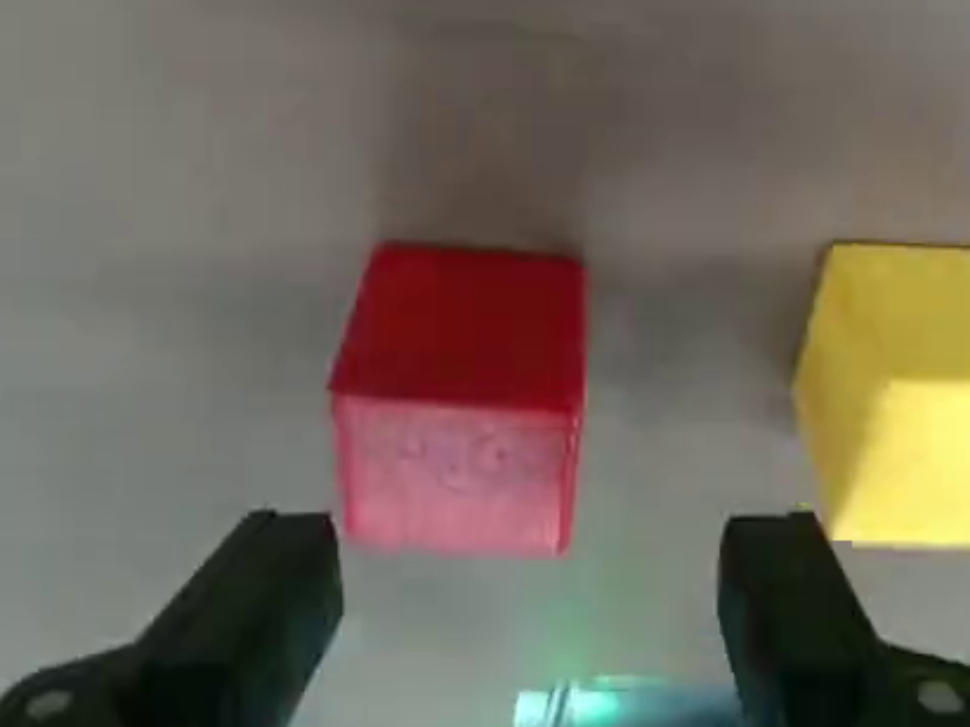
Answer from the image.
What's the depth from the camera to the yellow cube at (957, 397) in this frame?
17.3 cm.
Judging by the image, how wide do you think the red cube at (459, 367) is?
4.7 cm.
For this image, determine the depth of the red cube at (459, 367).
17.7 cm.
